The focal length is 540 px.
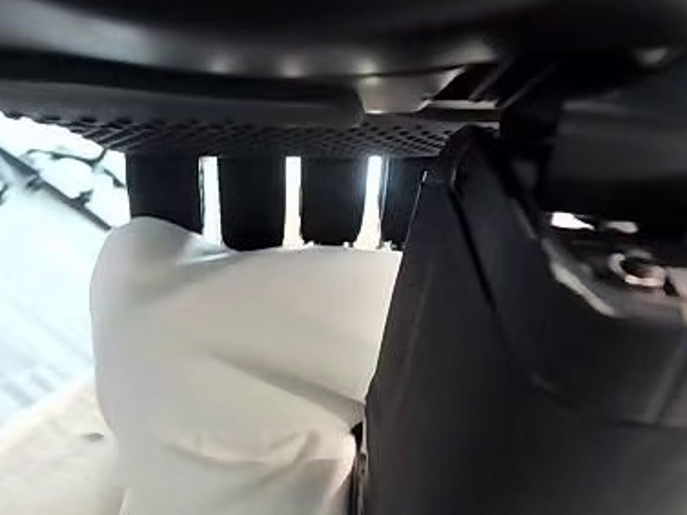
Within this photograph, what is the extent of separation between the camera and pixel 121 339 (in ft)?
0.387

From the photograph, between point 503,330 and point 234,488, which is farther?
point 234,488

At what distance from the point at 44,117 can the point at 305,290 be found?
61mm

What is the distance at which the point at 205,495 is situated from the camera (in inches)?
4.54

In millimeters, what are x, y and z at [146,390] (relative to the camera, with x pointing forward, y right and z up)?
(117, -44, -30)

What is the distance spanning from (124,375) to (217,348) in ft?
0.074

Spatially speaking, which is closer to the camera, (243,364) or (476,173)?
(476,173)

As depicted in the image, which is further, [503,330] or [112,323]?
[112,323]

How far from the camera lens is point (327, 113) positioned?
2.62 inches

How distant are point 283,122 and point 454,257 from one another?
0.029 m

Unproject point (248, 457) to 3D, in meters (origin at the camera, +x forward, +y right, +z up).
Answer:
(0.113, -0.020, -0.042)

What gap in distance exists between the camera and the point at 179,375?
11.6cm

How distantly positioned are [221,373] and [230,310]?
0.045 feet

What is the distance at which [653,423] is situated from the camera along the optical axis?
0.051m

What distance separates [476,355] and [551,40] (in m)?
0.031

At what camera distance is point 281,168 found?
0.391 feet

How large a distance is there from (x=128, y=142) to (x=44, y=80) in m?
0.029

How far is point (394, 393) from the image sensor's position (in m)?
0.069

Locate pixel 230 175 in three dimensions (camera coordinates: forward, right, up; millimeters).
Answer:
(118, -25, 18)

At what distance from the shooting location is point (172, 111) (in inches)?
2.69

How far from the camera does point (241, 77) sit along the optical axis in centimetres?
6.0
